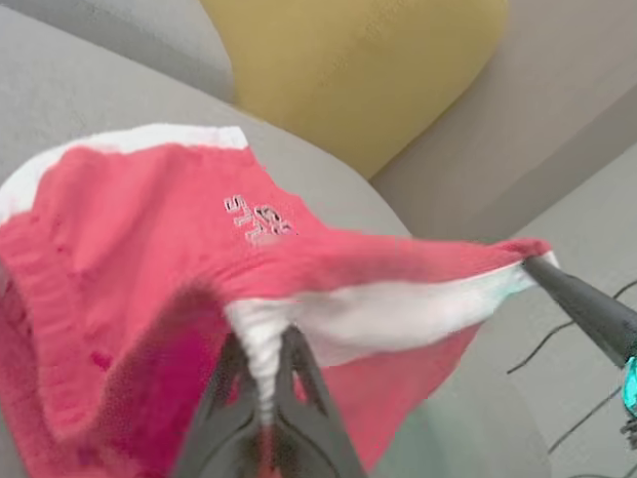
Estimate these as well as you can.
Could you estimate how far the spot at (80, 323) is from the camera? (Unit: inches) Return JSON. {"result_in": 6.3}
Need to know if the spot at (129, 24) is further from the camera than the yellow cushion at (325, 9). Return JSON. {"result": false}
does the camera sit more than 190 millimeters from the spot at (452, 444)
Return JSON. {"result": true}
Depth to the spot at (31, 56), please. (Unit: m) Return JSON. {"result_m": 0.308}
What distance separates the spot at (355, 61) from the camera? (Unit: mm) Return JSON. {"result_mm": 755}
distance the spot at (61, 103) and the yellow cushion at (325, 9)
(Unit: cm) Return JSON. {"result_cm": 54.3}
